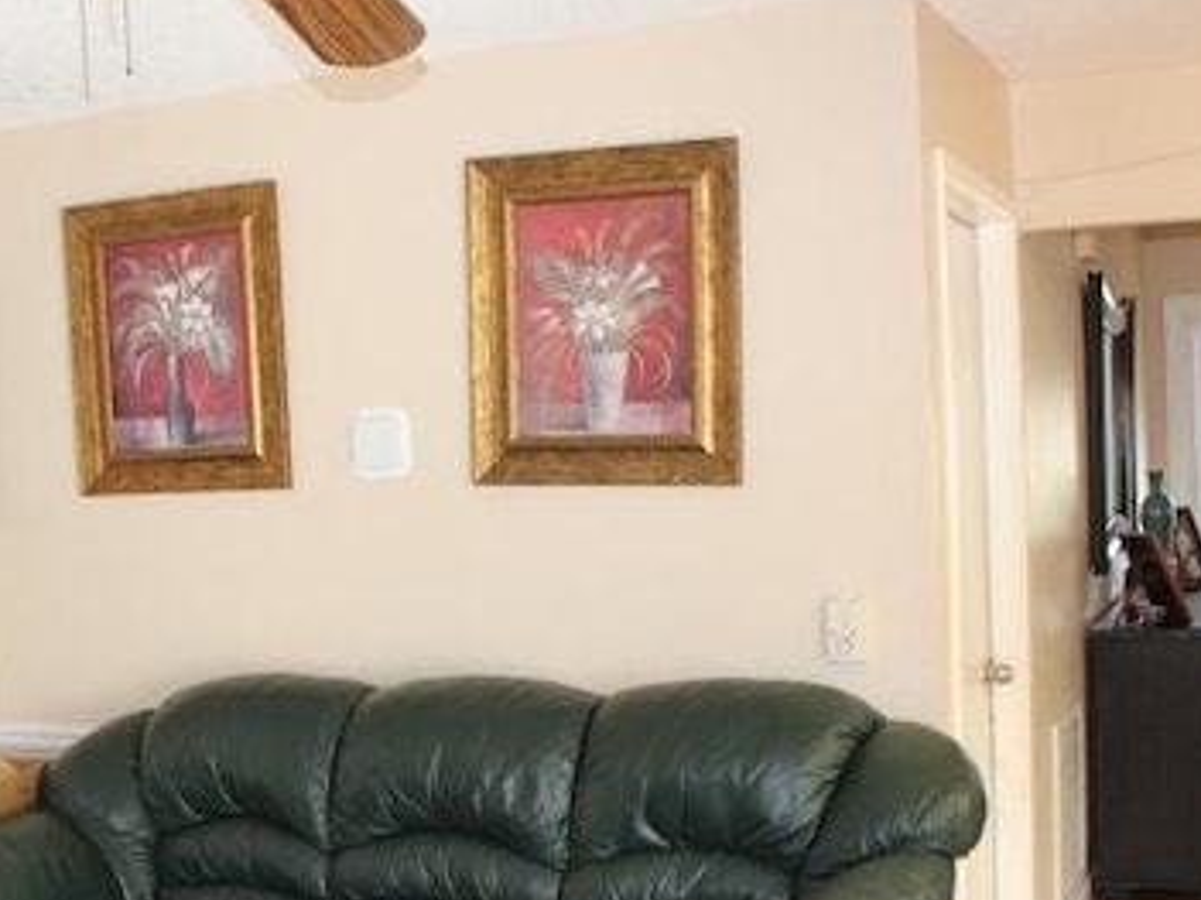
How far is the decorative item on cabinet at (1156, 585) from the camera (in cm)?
568.8
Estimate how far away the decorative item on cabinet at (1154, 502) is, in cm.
676.6
